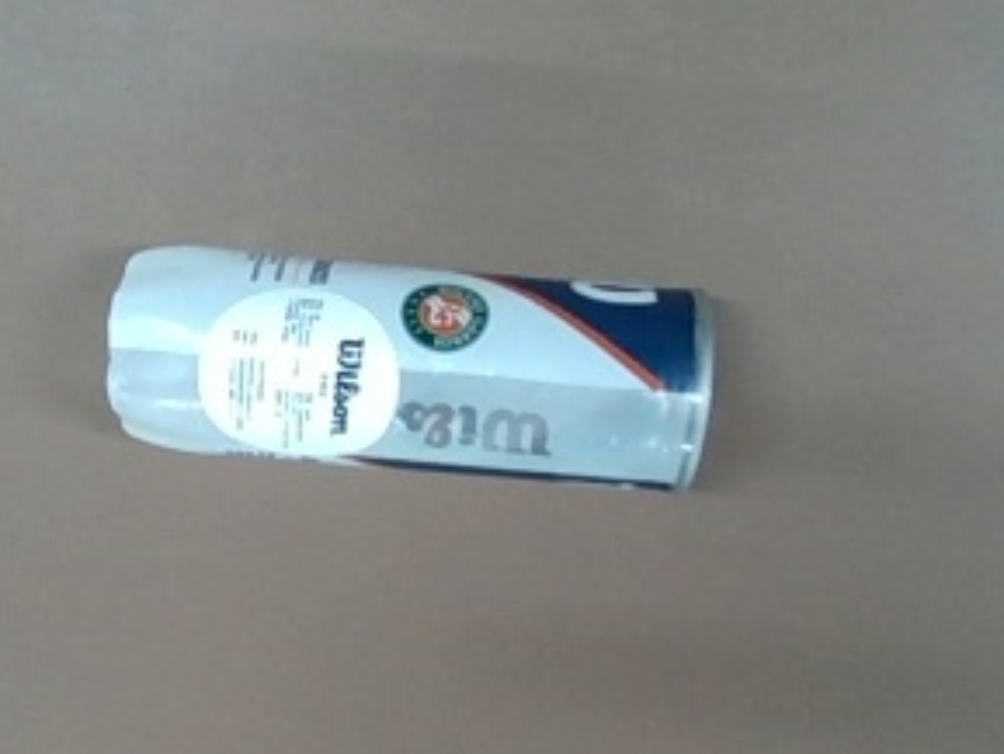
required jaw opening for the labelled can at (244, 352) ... 69 millimeters
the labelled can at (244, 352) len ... 209 millimeters
